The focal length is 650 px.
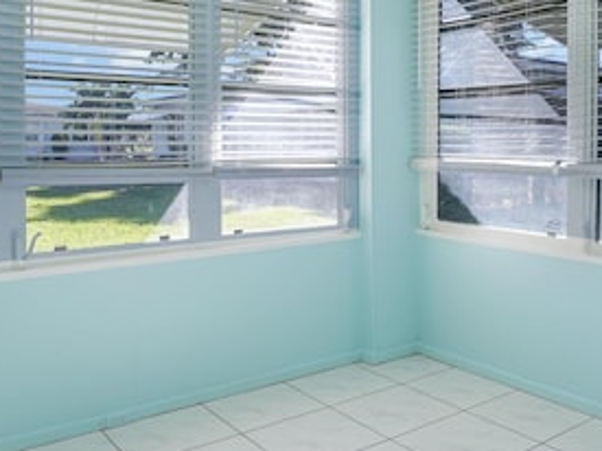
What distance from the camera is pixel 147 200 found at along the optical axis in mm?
3370

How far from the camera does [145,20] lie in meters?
3.19

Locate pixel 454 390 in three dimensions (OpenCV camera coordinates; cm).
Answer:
(82, 85, 345)

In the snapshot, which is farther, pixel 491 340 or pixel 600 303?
pixel 491 340

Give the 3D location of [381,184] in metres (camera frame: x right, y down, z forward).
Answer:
(0.49, -0.25, 3.85)

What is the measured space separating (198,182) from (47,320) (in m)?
0.89

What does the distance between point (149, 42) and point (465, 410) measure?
7.63 ft

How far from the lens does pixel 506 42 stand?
328 centimetres

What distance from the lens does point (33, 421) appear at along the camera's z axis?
3.14 m

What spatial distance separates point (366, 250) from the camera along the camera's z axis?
3917 millimetres

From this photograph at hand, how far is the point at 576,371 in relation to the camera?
3.09 m

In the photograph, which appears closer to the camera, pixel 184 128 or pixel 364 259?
pixel 184 128

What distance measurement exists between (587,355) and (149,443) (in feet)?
6.60

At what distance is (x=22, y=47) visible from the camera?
2.97 metres

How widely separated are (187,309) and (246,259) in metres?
0.38

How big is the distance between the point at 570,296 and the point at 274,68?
1.95 metres

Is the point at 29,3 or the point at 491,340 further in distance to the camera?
the point at 491,340

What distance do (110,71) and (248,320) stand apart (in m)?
1.43

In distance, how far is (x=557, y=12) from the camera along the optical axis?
299cm

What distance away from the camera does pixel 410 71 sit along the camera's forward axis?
384cm

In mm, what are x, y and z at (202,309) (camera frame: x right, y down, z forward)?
(-458, 401, 3486)
